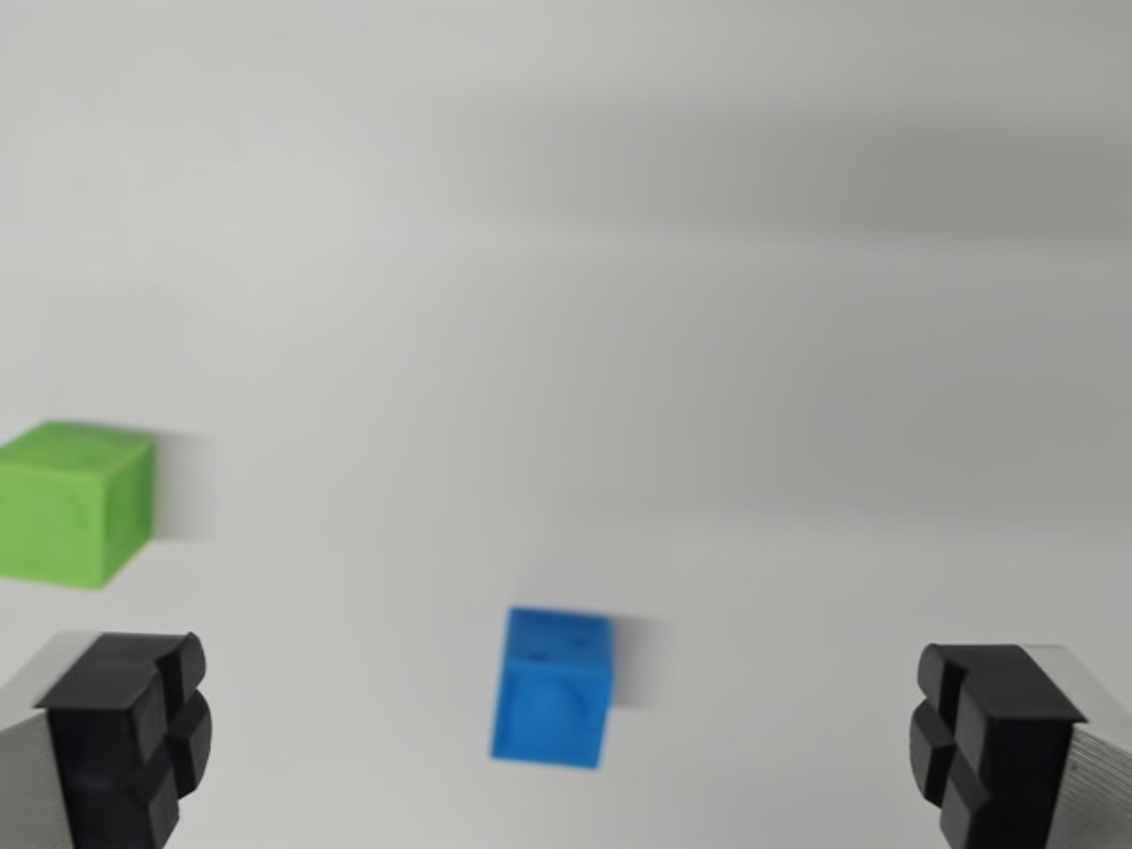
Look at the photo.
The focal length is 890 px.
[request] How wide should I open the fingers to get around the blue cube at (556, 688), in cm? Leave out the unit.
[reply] 5
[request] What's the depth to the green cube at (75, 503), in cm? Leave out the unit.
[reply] 39
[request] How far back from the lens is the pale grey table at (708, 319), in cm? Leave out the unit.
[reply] 43
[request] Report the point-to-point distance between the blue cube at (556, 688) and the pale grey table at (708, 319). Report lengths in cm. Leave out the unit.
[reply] 19
